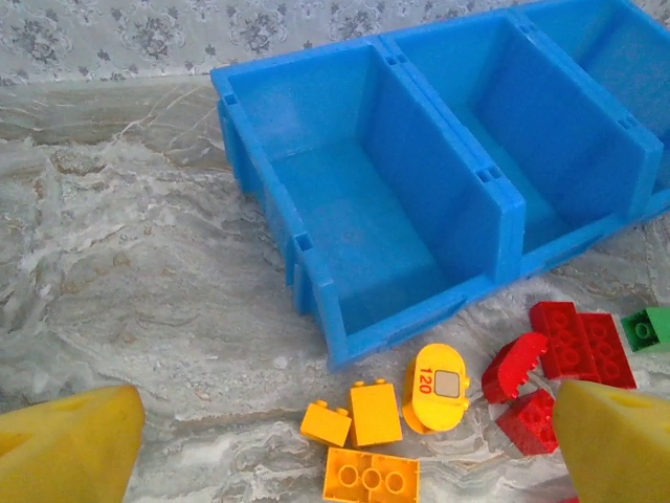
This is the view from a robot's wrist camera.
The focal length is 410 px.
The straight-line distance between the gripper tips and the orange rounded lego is 22.6 centimeters.
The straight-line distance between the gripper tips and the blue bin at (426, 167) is 28.6 centimeters.
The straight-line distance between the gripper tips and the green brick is 37.2 centimeters.
